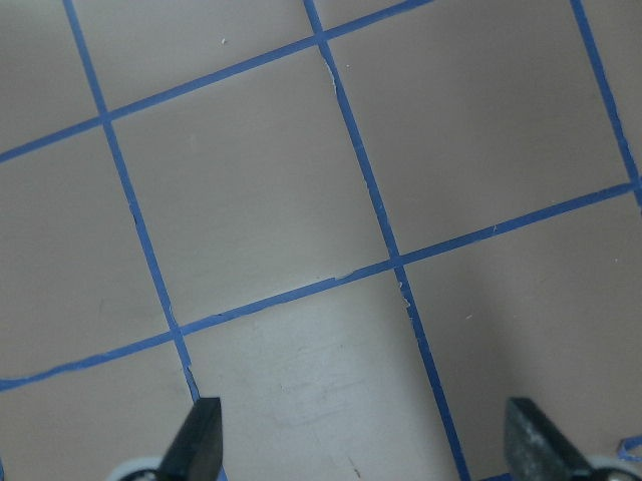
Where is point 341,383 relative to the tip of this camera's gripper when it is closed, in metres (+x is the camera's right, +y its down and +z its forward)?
(0.006, 0.088, 0.319)

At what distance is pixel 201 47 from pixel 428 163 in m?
0.265

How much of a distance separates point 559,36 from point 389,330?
1.107 feet

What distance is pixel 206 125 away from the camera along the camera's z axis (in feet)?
1.592

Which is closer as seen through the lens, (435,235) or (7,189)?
(435,235)

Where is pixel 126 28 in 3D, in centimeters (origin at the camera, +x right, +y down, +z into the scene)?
(-20.7, -22.6, 48.9)

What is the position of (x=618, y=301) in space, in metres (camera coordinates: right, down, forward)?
(0.291, 0.058, 0.459)

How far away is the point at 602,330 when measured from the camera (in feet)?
1.510

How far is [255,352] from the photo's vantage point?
0.485 m

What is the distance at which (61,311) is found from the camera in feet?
1.638

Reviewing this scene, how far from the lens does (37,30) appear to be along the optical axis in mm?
496

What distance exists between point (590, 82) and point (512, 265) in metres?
0.195

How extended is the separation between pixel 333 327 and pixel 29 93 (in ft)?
1.344

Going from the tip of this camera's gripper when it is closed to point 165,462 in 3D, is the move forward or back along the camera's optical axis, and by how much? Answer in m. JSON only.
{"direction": "back", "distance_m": 0.049}

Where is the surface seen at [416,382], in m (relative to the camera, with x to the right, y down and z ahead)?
(0.095, 0.143, 0.474)

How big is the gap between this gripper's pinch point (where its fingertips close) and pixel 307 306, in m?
0.322

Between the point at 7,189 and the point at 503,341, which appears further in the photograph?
the point at 7,189

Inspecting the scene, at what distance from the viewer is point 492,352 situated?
46.9 centimetres

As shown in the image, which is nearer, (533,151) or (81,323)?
(533,151)

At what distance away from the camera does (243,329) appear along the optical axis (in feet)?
1.594

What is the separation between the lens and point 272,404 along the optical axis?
485 mm

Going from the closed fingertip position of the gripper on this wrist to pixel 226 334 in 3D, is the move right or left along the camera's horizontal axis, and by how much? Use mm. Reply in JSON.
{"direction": "left", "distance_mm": 114}

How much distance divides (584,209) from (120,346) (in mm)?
496

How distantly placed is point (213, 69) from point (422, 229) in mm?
273

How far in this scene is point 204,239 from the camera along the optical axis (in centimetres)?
48.7
